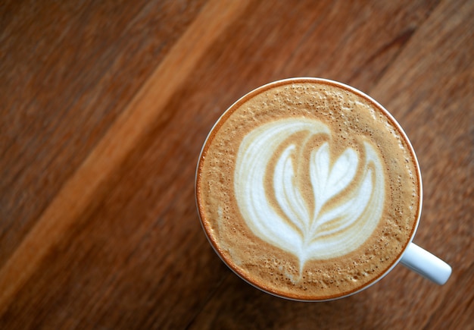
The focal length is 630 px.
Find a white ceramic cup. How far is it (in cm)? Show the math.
Location: (410, 251)
Edges: (238, 101), (444, 281)
Span in the image = sqrt((444 - 238)**2 + (281 - 101)**2) = 274 px
Real span ~ 11.5 cm
Depth = focal length * real span / span in the image = 630 * 11.5 / 274 = 26.4 cm
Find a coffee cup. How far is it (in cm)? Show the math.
Location: (311, 192)
Edges: (211, 130), (447, 276)
Span in the image = sqrt((447 - 211)**2 + (276 - 130)**2) = 278 px
Real span ~ 11.5 cm
Depth = focal length * real span / span in the image = 630 * 11.5 / 278 = 26.1 cm
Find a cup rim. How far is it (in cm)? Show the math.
Location: (315, 81)
Edges: (210, 129), (413, 236)
Span in the image = sqrt((413 - 210)**2 + (236 - 129)**2) = 229 px
Real span ~ 9.6 cm
Depth = focal length * real span / span in the image = 630 * 9.6 / 229 = 26.4 cm
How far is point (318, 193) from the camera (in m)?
0.262
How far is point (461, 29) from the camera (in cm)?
30.8
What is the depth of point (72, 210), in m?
0.308
